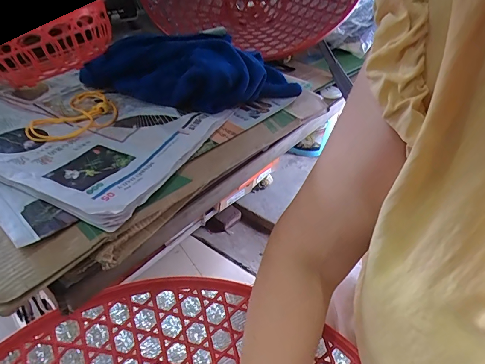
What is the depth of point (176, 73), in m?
0.408
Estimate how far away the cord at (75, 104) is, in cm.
38.6
